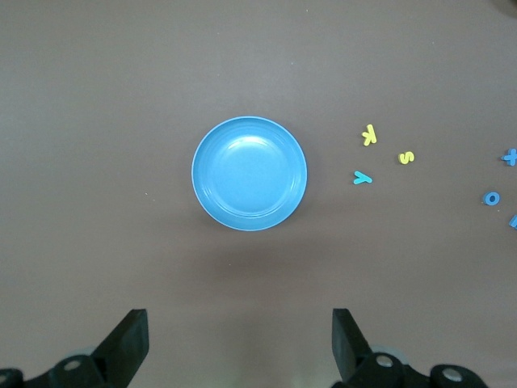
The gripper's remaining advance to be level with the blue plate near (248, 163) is sixteen inches.
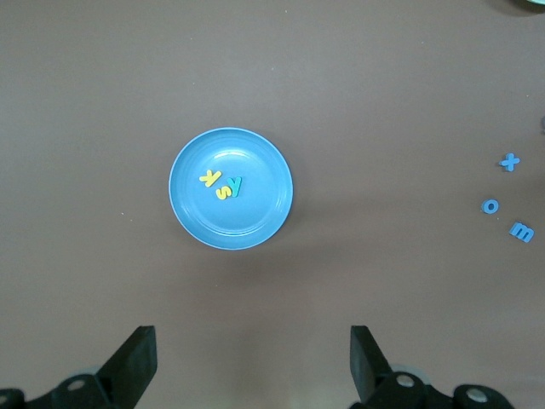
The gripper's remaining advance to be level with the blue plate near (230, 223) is fifteen inches.
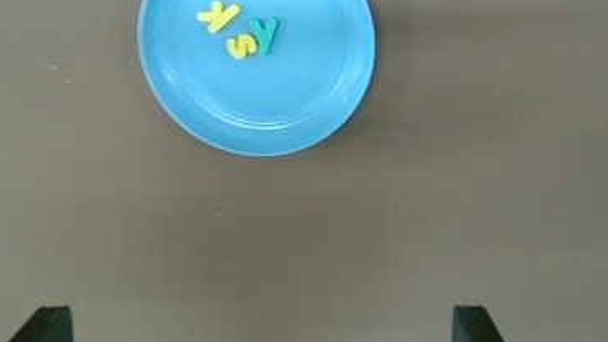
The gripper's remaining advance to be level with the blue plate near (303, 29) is fifteen inches.
